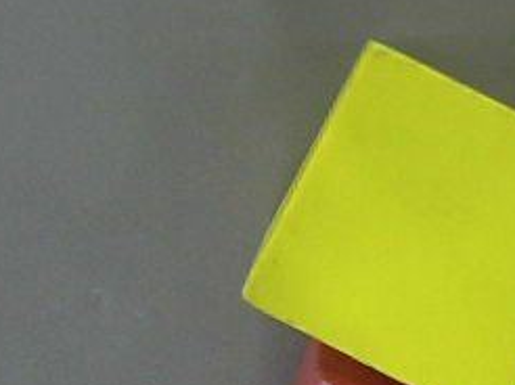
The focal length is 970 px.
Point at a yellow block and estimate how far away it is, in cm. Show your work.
Pixel: (436, 233)
Endpoints: (368, 362), (500, 105)
Apparent size = sqrt((500 - 368)^2 + (362 - 105)^2) = 289 px
Real size ≈ 4.7 cm
Distance = focal length * real size / apparent size = 970 * 4.7 / 289 = 15.8 cm
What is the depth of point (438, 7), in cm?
21.5
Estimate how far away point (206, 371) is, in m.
0.214
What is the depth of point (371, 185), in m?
0.161
